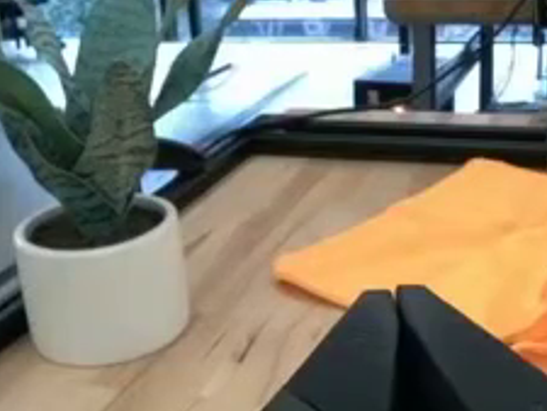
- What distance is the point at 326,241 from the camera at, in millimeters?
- Depth: 599 millimeters.
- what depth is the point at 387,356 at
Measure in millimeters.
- That's 82 millimeters.
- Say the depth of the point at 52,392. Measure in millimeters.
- 451 millimeters from the camera.
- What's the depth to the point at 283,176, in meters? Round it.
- It's roughly 0.77 meters from the lens.
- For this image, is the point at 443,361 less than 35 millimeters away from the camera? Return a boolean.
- False
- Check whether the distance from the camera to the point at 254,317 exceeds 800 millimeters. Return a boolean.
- False
